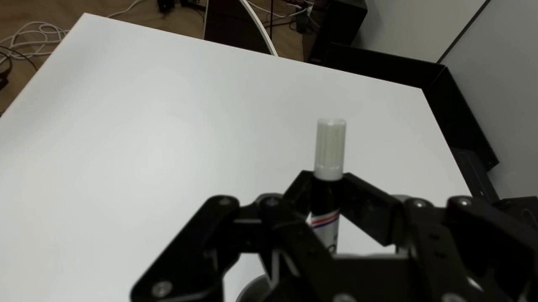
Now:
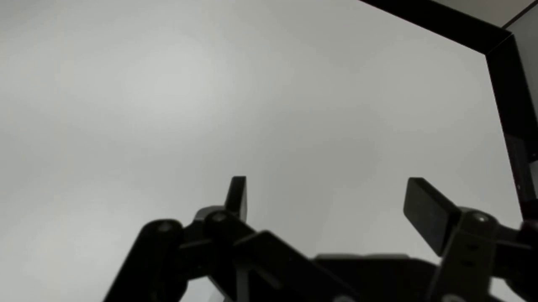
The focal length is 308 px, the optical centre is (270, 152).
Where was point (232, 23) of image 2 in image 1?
[207, 101]
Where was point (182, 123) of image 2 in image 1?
[179, 188]
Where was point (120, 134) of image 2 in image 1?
[129, 206]
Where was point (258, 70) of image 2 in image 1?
[235, 135]
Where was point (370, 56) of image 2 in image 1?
[325, 107]
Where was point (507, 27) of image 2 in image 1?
[440, 62]
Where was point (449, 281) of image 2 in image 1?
on the gripper
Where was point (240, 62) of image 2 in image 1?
[219, 131]
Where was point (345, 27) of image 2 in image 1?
[300, 88]
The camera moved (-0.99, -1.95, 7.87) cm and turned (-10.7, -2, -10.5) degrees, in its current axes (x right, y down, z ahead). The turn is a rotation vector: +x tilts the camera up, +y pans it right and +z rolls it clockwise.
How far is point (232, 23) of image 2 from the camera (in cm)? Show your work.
Same point in image 1: (207, 101)
Lens distortion: small
With the camera's turn undone = (207, 101) rotated by (10.7, 2, 10.5) degrees = (231, 30)
Disparity in y = 30 - 23 = 7 px, too small to triangulate
Estimated depth ≈ 46.8 cm
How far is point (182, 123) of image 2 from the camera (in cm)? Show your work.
Same point in image 1: (179, 188)
Lens distortion: small
With the camera's turn undone = (179, 188) rotated by (10.7, 2, 10.5) degrees = (191, 114)
Disparity in x = 191 - 182 = 9 px, too small to triangulate
Estimated depth ≈ 37.1 cm
